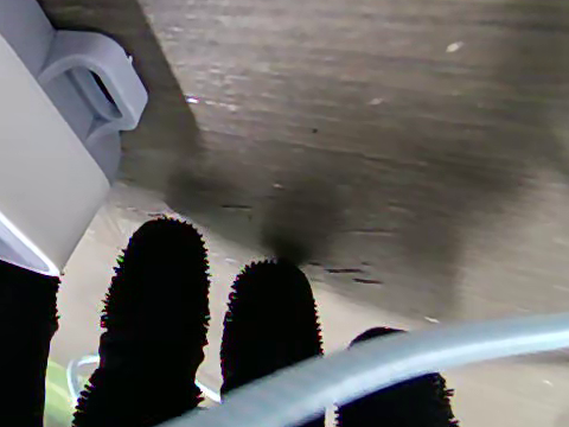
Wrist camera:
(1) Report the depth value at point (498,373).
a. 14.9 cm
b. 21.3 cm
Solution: a. 14.9 cm
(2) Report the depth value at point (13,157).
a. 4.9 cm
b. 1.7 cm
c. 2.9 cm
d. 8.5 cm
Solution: d. 8.5 cm
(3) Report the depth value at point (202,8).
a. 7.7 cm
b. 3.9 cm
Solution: a. 7.7 cm
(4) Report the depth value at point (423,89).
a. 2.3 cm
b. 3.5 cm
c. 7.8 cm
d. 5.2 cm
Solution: c. 7.8 cm
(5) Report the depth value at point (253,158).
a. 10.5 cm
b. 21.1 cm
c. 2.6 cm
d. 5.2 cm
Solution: a. 10.5 cm
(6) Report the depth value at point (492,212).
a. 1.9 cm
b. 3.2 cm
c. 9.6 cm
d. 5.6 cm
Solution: c. 9.6 cm
